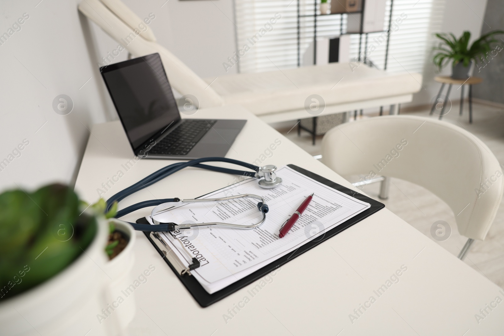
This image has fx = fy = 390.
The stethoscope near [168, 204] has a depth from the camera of 61.6 centimetres.
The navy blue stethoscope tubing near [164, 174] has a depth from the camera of 70.6 centimetres.
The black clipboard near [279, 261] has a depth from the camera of 49.9 centimetres.
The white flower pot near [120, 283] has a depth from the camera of 32.0 centimetres.
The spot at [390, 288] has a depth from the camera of 46.1 centimetres.
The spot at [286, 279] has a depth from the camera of 47.7 centimetres.
